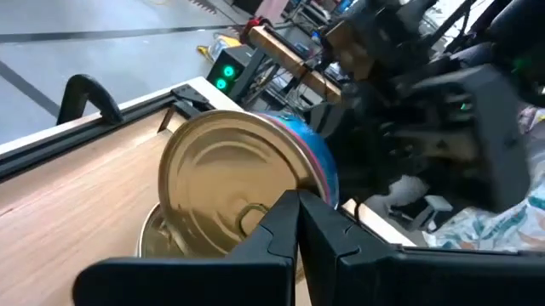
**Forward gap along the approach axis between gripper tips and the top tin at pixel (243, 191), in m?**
0.014 m

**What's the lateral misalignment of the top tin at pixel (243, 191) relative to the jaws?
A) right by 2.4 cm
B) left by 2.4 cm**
B

